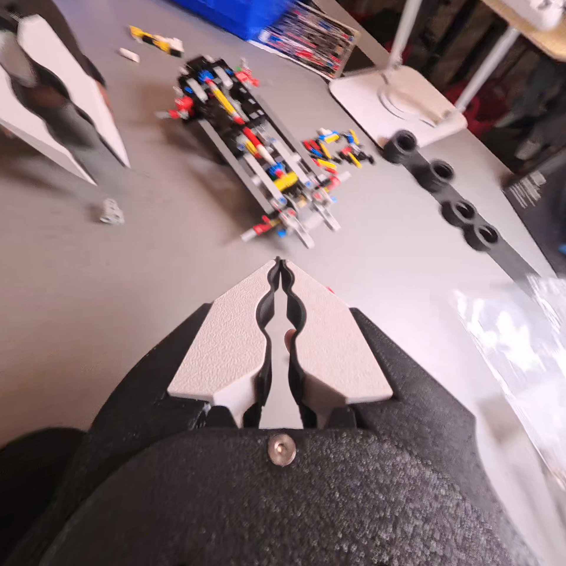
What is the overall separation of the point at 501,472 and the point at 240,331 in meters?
0.296

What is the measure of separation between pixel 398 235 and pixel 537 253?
222 mm

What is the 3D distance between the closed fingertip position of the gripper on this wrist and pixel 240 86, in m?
0.221

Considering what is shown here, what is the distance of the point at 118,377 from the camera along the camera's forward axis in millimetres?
184

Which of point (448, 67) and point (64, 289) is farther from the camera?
point (448, 67)

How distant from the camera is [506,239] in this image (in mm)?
336

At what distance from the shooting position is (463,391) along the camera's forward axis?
23.8cm

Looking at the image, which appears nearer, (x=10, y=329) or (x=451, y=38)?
(x=10, y=329)

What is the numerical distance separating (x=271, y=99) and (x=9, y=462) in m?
0.448

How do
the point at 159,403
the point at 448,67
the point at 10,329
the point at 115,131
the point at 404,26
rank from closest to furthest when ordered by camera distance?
the point at 159,403 → the point at 10,329 → the point at 115,131 → the point at 404,26 → the point at 448,67

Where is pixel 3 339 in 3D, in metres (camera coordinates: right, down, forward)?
(-0.210, 0.042, 0.178)

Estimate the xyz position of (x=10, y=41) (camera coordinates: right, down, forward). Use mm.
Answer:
(-210, -186, 183)

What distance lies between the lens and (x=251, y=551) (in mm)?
38

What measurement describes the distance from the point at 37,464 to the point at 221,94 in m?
0.331

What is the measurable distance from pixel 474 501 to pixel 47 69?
32.1 centimetres

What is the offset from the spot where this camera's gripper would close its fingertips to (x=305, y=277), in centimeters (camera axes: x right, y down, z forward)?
(1.1, 1.2, -3.9)

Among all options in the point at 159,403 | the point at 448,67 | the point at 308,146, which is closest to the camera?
the point at 159,403

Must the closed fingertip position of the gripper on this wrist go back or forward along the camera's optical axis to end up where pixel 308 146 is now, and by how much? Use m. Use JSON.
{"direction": "forward", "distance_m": 0.164}

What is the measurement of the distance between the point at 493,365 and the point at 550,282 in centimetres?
12.9

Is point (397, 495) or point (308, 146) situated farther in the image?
point (308, 146)

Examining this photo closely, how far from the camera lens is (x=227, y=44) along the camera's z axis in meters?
0.368

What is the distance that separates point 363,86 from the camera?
397 mm

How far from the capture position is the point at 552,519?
8.26 inches

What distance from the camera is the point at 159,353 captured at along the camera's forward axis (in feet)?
0.247

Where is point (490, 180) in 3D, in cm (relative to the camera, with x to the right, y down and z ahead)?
(33.1, -16.4, 37.9)

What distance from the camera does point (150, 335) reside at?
0.655 feet

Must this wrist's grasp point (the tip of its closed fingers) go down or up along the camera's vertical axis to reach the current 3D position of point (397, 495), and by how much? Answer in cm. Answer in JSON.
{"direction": "down", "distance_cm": 5.3}
